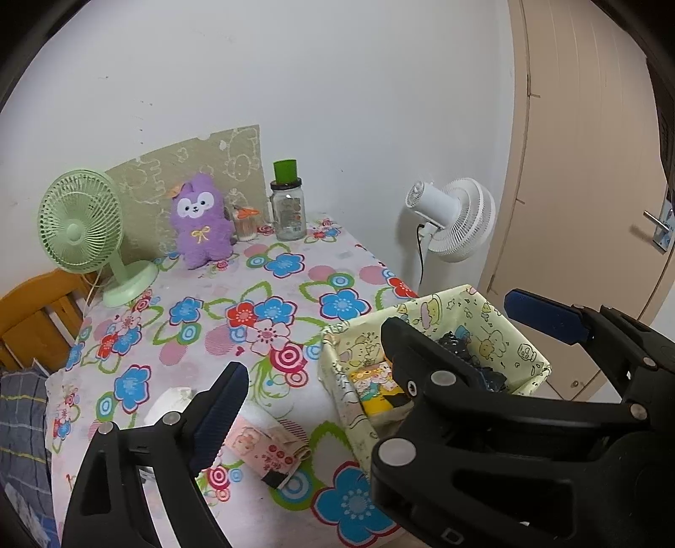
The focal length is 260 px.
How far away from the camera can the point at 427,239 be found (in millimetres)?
777

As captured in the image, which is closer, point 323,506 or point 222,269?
point 323,506

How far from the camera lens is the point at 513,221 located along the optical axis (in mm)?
976

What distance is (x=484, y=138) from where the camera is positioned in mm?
796

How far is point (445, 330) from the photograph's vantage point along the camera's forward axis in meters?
0.314

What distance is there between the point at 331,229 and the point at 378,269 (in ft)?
0.692

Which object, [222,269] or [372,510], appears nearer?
[372,510]

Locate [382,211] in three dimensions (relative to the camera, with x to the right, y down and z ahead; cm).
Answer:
(14.3, -28.0, 83.6)

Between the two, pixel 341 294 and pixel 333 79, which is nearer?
pixel 341 294

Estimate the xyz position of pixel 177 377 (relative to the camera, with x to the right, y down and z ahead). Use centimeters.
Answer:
(-23.3, 11.8, 30.5)

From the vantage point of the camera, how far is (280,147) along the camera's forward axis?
58.4cm

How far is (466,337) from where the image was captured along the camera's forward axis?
0.301 metres

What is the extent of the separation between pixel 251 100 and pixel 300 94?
0.126m

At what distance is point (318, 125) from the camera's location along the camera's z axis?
585 millimetres

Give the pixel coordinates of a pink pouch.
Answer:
(266, 451)

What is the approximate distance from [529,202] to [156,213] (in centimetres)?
135.5

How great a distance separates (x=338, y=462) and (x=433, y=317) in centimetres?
19.4

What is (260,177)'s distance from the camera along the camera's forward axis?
610 mm
